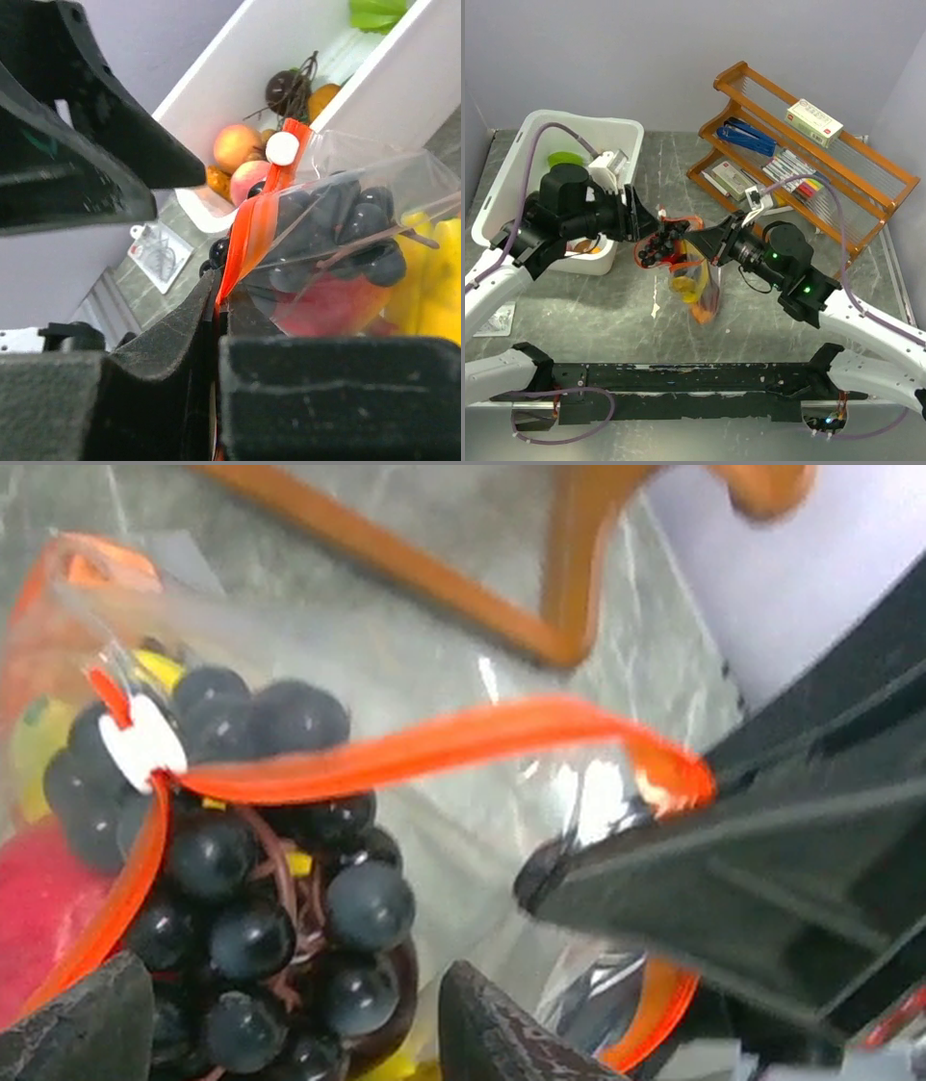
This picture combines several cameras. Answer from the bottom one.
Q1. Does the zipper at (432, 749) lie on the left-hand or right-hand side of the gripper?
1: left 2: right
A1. 2

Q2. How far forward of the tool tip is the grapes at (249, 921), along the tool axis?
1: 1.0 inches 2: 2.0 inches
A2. 1

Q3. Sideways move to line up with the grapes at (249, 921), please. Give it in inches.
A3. left: 0.4 inches

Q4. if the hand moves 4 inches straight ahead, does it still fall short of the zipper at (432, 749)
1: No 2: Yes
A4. 1

